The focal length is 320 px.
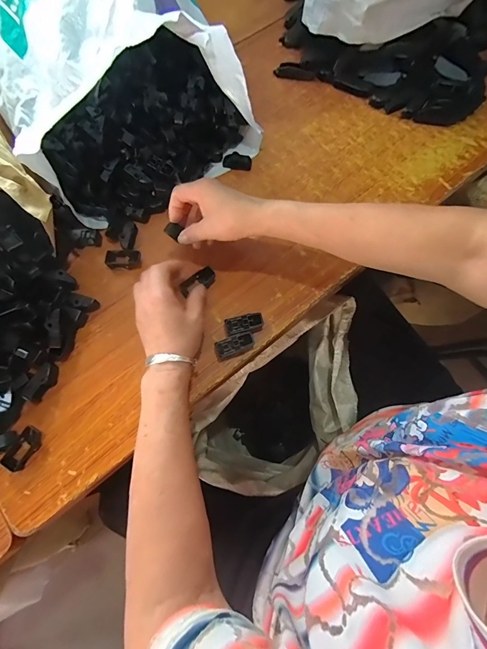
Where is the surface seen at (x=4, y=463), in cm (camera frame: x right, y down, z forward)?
(-27.6, 16.1, 37.3)

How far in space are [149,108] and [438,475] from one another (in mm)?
603

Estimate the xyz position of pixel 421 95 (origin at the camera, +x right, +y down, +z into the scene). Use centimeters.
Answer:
(30.0, -38.5, 54.3)

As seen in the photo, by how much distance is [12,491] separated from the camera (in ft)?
1.24

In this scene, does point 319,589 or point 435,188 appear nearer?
point 319,589

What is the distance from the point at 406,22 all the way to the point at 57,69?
525 mm

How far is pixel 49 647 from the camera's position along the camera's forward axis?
0.81 meters

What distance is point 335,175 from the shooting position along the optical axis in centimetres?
52.4

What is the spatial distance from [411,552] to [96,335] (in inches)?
16.17

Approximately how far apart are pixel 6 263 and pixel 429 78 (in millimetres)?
711

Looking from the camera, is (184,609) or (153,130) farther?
(153,130)

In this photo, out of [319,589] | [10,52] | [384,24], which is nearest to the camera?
[319,589]

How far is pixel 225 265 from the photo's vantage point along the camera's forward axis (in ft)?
1.67

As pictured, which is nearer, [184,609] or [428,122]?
[184,609]

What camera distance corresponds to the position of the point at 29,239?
1.384ft

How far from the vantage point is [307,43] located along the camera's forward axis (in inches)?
23.37

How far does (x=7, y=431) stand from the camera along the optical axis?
0.40 meters

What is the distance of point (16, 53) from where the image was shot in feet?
1.31

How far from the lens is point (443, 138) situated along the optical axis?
0.54 meters

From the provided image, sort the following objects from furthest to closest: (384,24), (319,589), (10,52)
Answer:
(384,24)
(10,52)
(319,589)

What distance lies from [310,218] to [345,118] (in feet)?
1.10

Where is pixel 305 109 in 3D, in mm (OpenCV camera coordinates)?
(111, -387, 579)
